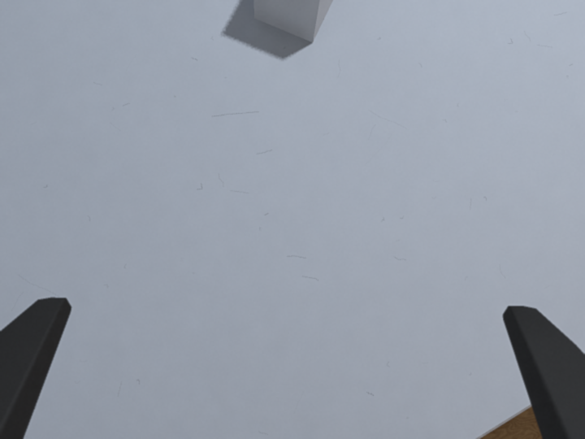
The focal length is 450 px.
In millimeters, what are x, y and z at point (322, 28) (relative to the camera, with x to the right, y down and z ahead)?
(21, -132, 314)

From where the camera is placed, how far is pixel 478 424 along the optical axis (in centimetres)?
26.2

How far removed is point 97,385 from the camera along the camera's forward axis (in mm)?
255

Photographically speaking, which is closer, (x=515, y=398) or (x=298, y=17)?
(x=515, y=398)

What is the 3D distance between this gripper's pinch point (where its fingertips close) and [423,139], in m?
0.225

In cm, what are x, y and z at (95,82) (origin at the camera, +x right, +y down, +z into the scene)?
(-12.8, -8.9, 29.6)

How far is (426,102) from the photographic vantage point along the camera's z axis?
306 mm

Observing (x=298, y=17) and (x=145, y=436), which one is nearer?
(x=145, y=436)

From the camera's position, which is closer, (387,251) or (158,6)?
(387,251)

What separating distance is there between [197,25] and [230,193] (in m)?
0.122

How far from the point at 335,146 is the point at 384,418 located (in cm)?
16.7

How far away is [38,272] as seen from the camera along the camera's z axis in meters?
0.267

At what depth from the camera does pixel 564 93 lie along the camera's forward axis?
0.314m

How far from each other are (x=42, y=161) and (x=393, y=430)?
26.5 centimetres

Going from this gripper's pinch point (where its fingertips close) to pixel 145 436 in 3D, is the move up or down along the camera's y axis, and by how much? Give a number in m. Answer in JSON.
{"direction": "down", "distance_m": 0.099}

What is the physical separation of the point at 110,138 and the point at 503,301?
0.869 ft

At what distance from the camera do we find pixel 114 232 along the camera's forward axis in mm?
275

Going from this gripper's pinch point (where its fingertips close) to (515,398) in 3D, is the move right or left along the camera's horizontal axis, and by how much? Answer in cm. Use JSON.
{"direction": "right", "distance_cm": 13.2}

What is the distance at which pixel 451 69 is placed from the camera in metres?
0.313

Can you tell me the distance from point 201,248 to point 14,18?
20.2 cm

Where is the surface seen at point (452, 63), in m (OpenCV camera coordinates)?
(0.111, -0.108, 0.314)

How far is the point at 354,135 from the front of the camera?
29.8 centimetres

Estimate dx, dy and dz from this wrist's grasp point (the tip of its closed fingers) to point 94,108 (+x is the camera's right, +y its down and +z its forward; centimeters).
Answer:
(-12.6, -9.2, 18.6)

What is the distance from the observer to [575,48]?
322mm

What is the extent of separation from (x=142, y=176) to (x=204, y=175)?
0.038 meters
